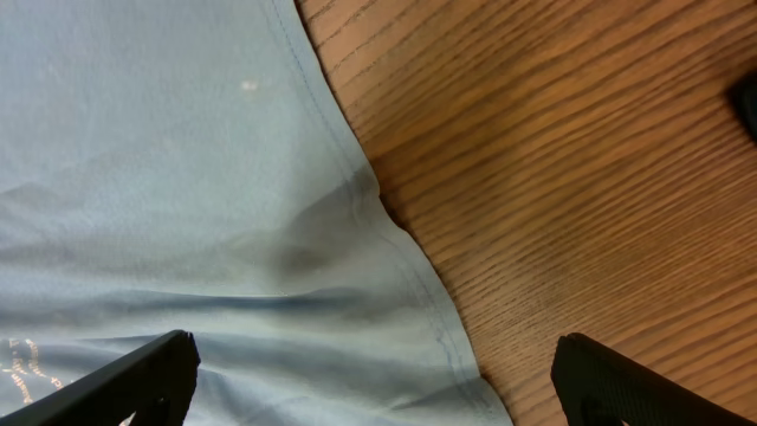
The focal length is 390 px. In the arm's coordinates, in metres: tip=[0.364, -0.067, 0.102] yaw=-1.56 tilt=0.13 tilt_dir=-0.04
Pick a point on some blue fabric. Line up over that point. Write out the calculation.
Blue fabric: pixel (195, 220)
Spot straight below the gripper: (374, 215)
Gap right in the image ≈ -0.096 m
Gap up in the image ≈ -0.005 m
Image right, in the arm's axes = (cos(yaw), sin(yaw)) = (cos(-1.56), sin(-1.56)) = (0.011, -1.000)
Image up, in the arm's axes = (-sin(yaw), cos(yaw)) = (1.000, 0.011)
Move = gap right × image right + gap up × image up = -0.096 × (0.011, -1.000) + (-0.005) × (1.000, 0.011) = (-0.006, 0.096) m
Target = tip + move = (0.364, -0.067) + (-0.006, 0.096) = (0.358, 0.029) m
Length of the move = √((-0.006)² + 0.096²) = 0.096 m
Lined up to begin with (within 0.02 m)? 0.096 ≥ 0.02, so no
